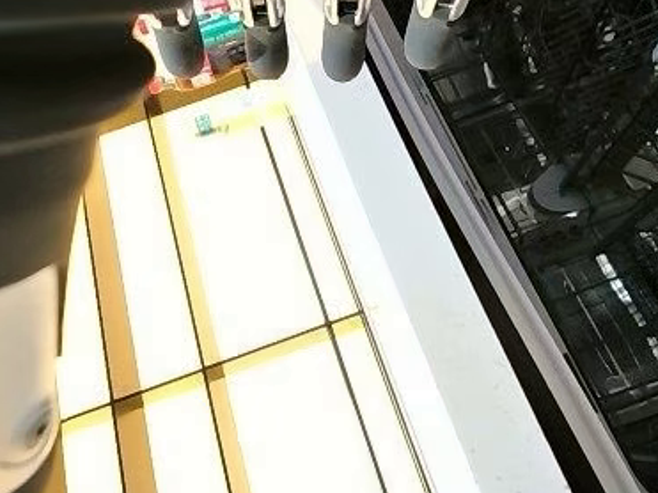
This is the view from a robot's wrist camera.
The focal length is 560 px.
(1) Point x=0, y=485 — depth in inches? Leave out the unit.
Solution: 2.9
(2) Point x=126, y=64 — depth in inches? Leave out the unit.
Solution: 2.3
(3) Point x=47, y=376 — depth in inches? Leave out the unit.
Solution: 2.9
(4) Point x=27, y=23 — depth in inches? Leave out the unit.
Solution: 2.0
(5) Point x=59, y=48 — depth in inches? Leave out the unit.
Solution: 2.1
